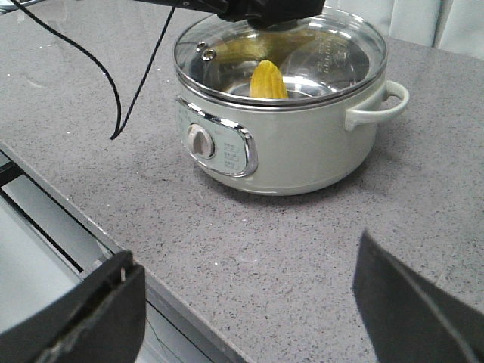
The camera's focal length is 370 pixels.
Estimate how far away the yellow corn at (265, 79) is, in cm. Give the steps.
Physical size ≈ 4.0 cm
Edge pixels: (251, 79), (282, 79)
Size in pixels = 282 − 251 = 31 px
Distance from the camera = focal length × physical size / size in pixels = 370 × 4.0 / 31 = 47.7 cm
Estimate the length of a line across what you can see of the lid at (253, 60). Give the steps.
Physical size ≈ 22.7 cm
Edge pixels: (176, 66), (386, 51)
Size in pixels = √((386 − 176)² + (66 − 51)²) = 211 px
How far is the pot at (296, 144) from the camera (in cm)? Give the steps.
Physical size ≈ 23.8 cm
Edge pixels: (178, 110), (407, 94)
Size in pixels = √((407 − 178)² + (110 − 94)²) = 230 px
Distance from the camera = focal length × physical size / size in pixels = 370 × 23.8 / 230 = 38.3 cm
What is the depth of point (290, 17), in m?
0.395
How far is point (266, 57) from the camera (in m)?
0.523
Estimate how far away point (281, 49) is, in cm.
51.5
